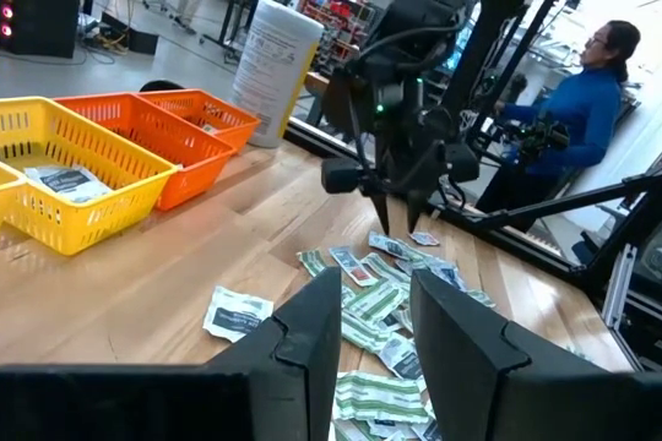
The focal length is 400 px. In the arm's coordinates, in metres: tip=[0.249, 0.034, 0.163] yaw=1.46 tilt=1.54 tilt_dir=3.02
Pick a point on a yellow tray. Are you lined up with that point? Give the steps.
Yellow tray: at (25, 130)
Spot straight below the gripper: below the picture
Gap right in the picture ~ -0.279 m
Gap up in the picture ~ 0.271 m
Picture right, in the arm's axes = (cos(yaw), sin(yaw)) = (cos(1.46), sin(1.46)) = (0.111, 0.994)
Picture up, in the arm's axes = (-sin(yaw), cos(yaw)) = (-0.994, 0.111)
Move = gap right * picture right + gap up * picture up = -0.279 * (0.111, 0.994) + 0.271 * (-0.994, 0.111) = (-0.300, -0.247) m
New position = tip + move = (0.249, 0.034) + (-0.300, -0.247) = (-0.051, -0.213) m
Distance to move = sqrt((-0.300)**2 + (-0.247)**2) = 0.389 m
Lined up (within 0.02 m)? 0.389 >= 0.02, so no
